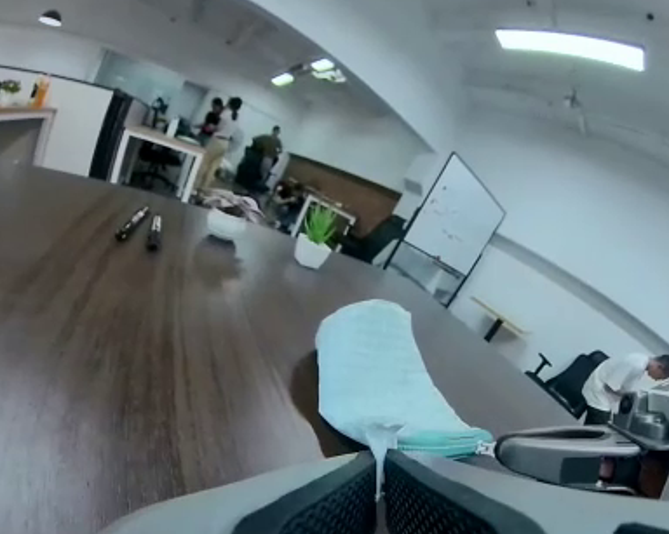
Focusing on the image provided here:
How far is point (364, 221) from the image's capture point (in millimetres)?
4578

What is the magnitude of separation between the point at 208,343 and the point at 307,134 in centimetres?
692.7

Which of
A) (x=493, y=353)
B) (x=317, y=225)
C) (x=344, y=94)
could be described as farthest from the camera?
(x=344, y=94)

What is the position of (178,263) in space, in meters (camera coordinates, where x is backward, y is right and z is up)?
(-0.298, -0.183, 0.009)

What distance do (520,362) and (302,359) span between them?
2966 mm

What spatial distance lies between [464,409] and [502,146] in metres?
3.68

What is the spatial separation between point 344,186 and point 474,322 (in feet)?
11.88

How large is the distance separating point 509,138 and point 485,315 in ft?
7.52

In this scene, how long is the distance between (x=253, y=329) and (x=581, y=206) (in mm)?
3263

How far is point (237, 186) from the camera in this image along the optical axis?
527.0 centimetres

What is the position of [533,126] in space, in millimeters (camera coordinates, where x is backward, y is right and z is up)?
(-2615, 2342, 1875)

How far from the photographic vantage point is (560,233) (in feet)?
7.22

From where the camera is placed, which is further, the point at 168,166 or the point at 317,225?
the point at 168,166

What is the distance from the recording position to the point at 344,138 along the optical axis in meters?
5.49

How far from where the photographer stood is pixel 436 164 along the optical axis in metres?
3.42

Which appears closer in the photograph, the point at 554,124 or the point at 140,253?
the point at 140,253

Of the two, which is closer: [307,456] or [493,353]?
[307,456]

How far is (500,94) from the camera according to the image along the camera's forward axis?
2773 millimetres

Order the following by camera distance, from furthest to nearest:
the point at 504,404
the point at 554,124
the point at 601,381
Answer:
the point at 554,124
the point at 601,381
the point at 504,404

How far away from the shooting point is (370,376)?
0.20m

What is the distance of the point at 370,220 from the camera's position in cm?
449.3

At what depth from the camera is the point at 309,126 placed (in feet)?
20.72

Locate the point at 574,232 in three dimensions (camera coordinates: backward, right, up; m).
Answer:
(-2.090, 2.405, 0.479)
